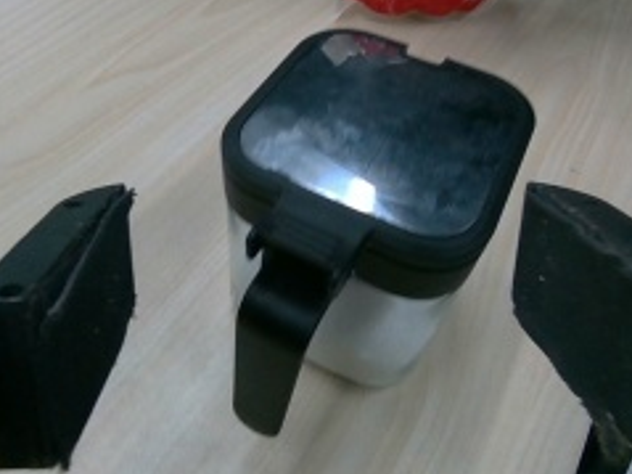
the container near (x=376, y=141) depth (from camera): 15 centimeters
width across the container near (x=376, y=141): 6 centimeters
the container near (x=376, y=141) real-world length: 12 centimeters
